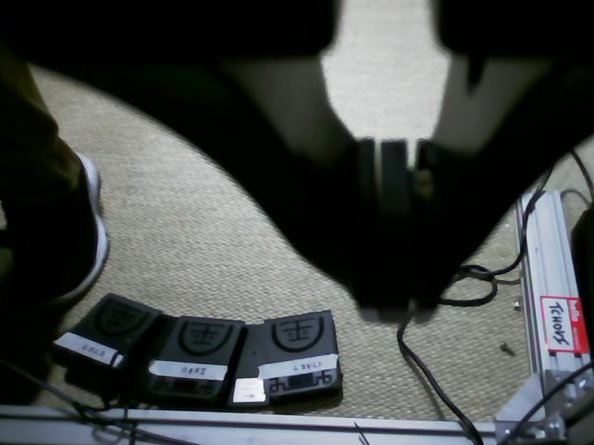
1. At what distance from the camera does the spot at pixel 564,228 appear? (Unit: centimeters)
Approximately 57.6 centimeters.
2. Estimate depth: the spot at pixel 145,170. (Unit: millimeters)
Approximately 849 millimeters.
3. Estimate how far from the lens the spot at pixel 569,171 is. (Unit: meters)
Approximately 0.692 meters.
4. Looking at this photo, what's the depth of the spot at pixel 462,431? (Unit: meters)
Approximately 0.469 meters.
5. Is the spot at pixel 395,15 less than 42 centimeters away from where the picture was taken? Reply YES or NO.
NO.
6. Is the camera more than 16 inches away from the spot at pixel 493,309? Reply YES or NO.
YES.
